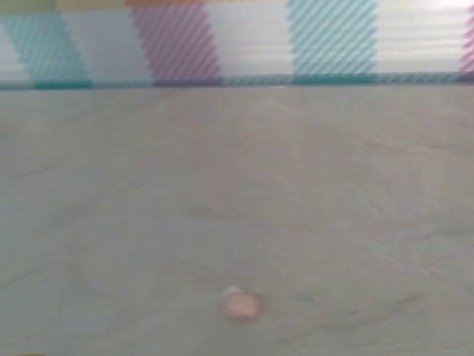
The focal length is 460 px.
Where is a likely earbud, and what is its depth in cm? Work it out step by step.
Pixel: (242, 303)
Opposite edges: (241, 289), (241, 318)
Apparent size = 318 - 289 = 29 px
Real size: about 2.0 cm
Depth = focal length * real size / apparent size = 460 * 2.0 / 29 = 31.7 cm
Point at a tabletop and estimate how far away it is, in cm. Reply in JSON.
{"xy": [393, 193], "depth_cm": 35.8}
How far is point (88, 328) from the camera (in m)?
0.309
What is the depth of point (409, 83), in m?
0.491
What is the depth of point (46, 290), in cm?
33.7
